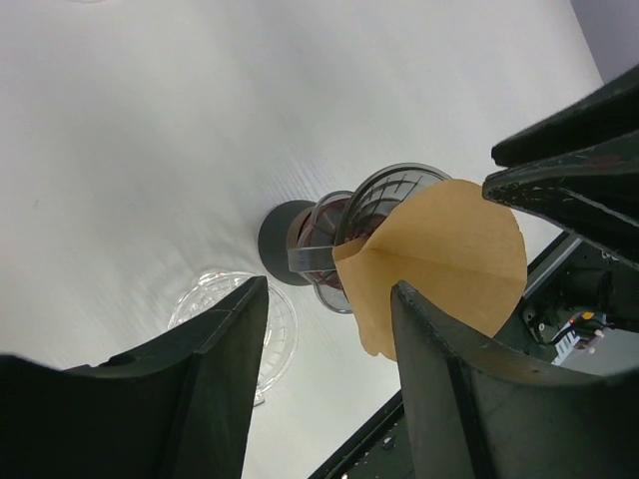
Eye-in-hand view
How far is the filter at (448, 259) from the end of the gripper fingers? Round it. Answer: 0.10 m
